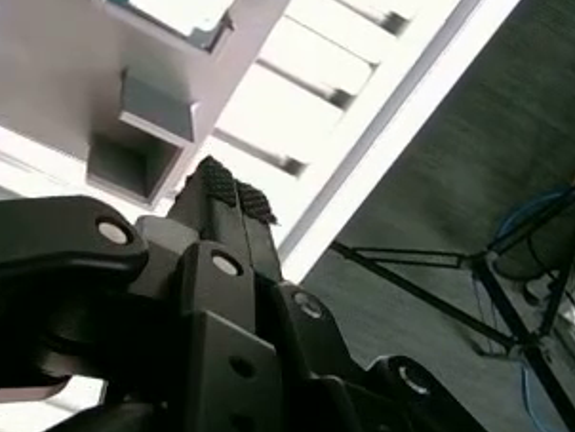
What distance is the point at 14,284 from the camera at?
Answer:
9.2 cm
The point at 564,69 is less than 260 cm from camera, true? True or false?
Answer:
True
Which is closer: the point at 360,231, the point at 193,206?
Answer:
The point at 193,206
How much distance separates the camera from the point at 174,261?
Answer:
12.2 cm
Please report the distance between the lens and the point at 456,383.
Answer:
170.0 cm
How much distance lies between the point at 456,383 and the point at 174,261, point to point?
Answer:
166.2 cm
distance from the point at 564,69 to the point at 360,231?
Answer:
42.2 cm
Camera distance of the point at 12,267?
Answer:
9.1 cm
